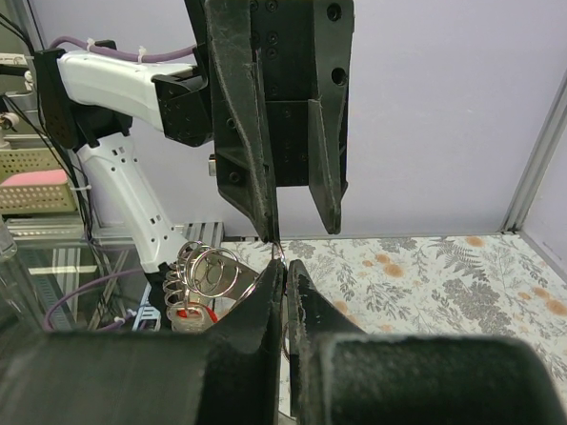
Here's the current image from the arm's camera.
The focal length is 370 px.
Which lies at a shorter distance from the camera: pixel (404, 258) or pixel (537, 396)?
pixel (537, 396)
Depth of pixel (156, 273) from the viewer in mm? No need to be exact. Write numbers in words.
five hundred twenty-eight millimetres
In this picture, how far from the camera is pixel (131, 22) in mm? No need to be exact. Write numbers in words.
six hundred fifty-four millimetres
Depth reading at pixel (363, 183) in mm? No need to be exact. Write numbers in words.
eight hundred fifty-nine millimetres
what depth is pixel (559, 341) at
Give it in mm. No need to be exact. Write numbers in words.
six hundred fifteen millimetres
Tell me the distance between the camera and pixel (546, 237). Give it in mm. No need to be exact. Write numbers in words.
eight hundred thirty-seven millimetres
